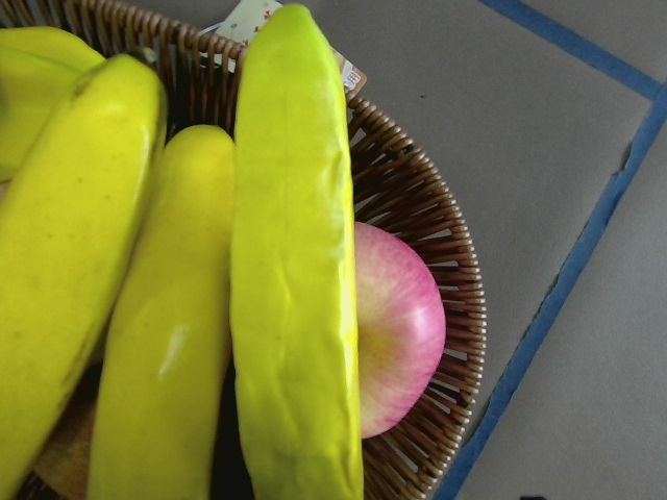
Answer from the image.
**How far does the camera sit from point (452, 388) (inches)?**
8.3in from the camera.

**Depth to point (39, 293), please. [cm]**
13.1cm, roughly.

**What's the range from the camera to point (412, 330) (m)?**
The depth is 0.160m.

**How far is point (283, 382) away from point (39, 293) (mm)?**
I get 71mm.

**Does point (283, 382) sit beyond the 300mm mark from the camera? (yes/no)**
no

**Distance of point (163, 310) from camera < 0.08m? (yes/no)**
no

